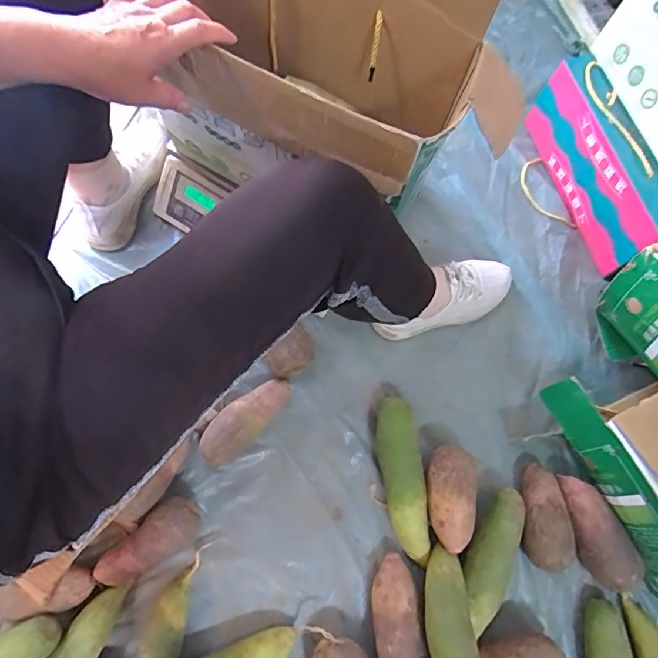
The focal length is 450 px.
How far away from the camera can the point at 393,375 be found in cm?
71.0

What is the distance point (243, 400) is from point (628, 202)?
0.655 metres

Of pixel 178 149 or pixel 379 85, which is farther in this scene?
pixel 178 149

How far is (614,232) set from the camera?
2.399ft

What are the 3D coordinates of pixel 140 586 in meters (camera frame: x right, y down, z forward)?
(-0.261, 0.357, 0.628)

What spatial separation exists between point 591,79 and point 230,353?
74.0cm

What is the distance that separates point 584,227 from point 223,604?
2.732 ft

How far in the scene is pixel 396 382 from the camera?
709 millimetres

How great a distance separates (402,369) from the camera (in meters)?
0.710

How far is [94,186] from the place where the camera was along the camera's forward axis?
642mm

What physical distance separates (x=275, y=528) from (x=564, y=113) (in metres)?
0.816

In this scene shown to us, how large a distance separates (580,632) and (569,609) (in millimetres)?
31

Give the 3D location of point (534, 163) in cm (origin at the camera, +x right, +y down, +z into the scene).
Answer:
(38.5, -31.1, 84.8)

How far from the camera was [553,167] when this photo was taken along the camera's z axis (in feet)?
2.709

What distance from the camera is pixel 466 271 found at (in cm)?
68.2

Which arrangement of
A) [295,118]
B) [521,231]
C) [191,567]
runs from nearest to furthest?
[295,118], [191,567], [521,231]

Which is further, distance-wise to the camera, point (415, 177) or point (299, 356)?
point (299, 356)

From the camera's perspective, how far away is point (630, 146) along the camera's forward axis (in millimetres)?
699

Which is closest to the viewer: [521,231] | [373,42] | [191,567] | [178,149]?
[373,42]

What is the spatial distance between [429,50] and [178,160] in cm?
40.9

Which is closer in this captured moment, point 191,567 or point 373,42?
point 373,42

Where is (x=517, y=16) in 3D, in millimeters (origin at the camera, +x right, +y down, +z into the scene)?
(395, -657, 949)

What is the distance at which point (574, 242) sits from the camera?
82.0 centimetres
